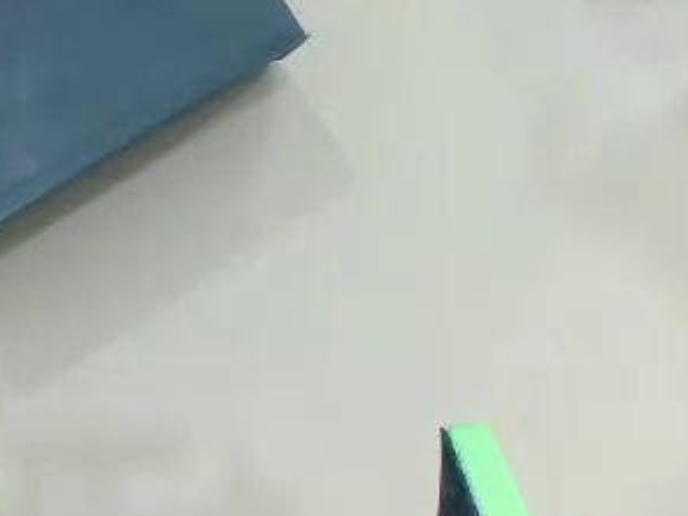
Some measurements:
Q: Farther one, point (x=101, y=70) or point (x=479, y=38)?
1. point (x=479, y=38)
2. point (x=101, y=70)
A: 1
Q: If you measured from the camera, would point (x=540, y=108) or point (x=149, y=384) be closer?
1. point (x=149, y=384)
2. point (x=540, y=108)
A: 1
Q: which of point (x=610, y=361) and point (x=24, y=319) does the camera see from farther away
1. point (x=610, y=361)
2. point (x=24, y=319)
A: 1
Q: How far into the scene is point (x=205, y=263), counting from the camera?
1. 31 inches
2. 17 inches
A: 2
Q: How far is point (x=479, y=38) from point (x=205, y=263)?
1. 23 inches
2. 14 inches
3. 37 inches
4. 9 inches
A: 4
